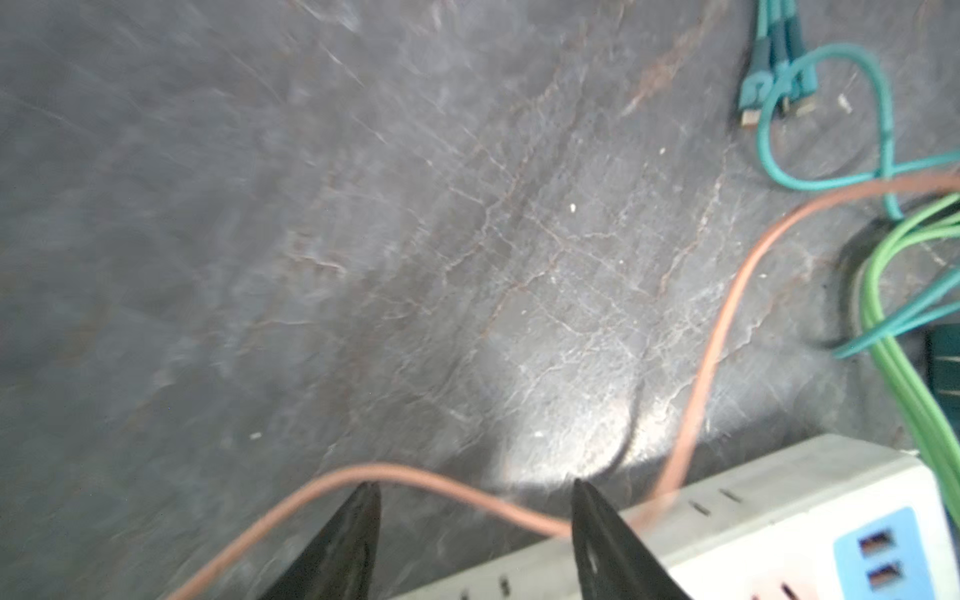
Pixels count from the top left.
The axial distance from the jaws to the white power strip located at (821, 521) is 7 mm.
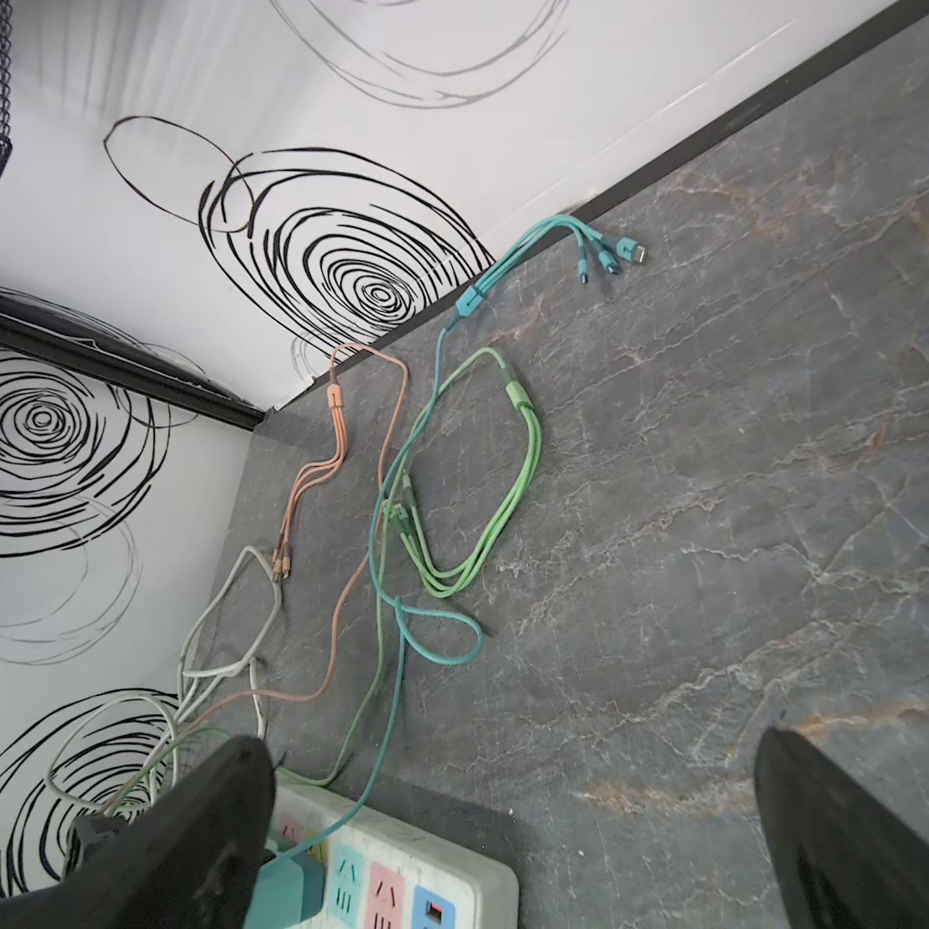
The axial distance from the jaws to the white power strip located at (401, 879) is 90 mm.
